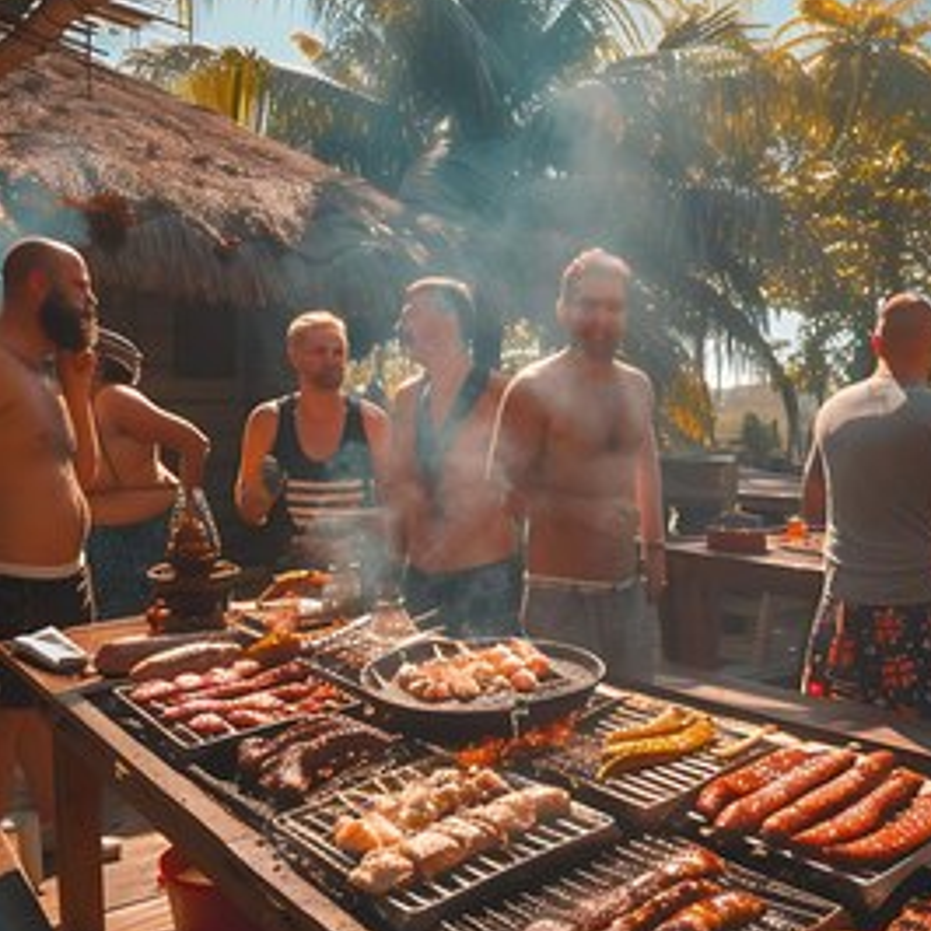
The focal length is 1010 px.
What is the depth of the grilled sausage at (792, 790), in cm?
244.6
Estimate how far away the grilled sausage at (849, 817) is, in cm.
227.5
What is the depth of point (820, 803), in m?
2.41
